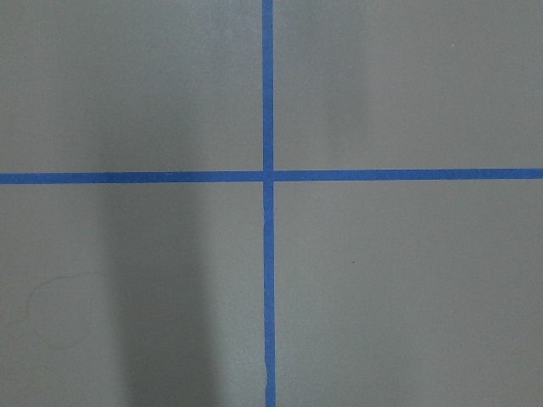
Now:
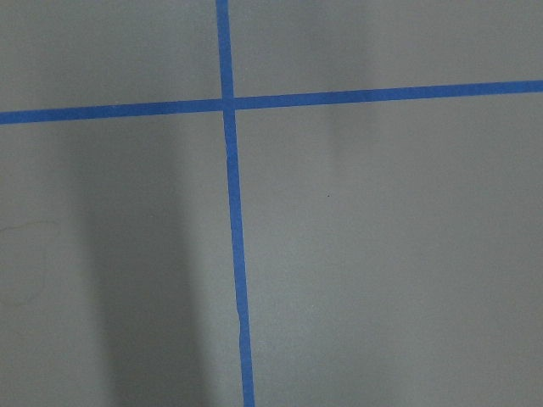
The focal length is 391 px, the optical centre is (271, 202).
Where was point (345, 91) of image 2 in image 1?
[372, 170]
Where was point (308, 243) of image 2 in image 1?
[333, 304]
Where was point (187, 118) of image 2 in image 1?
[230, 186]
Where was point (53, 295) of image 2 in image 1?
[95, 342]
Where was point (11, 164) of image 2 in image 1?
[69, 219]
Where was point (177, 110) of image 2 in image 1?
[222, 179]
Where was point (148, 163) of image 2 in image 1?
[193, 224]
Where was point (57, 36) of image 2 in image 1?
[120, 110]
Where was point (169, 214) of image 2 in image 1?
[208, 271]
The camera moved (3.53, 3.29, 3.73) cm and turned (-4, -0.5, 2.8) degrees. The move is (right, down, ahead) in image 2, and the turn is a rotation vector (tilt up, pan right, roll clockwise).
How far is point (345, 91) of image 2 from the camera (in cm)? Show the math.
Same point in image 1: (372, 170)
Lens distortion: small
Corrected for the turn = (372, 170) rotated by (4, 0.5, -2.8) degrees = (374, 137)
Disparity in y = 137 − 91 = 46 px
Pixels from centre = 137 − 202 = -65 px
Depth = (focal length × move down − pixels from centre × move ahead) / disparity = (391 × 3.29 − (-65) × 3.73) / 46 = (1286.39 − (-242.45)) / 46 = 1528.84 / 46 = 33.2 cm
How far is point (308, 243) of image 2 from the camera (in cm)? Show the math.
Same point in image 1: (333, 304)
Lens distortion: small
Corrected for the turn = (333, 304) rotated by (4, 0.5, -2.8) degrees = (340, 272)
Disparity in x = 340 − 308 = 32 px
Pixels from centre = 340 − 271 = 69 px
Depth = (focal length × move right − pixels from centre × move ahead) / disparity = (391 × 3.53 − 69 × 3.73) / 32 = (1380.23 − 257.37) / 32 = 1122.86 / 32 = 35.1 cm
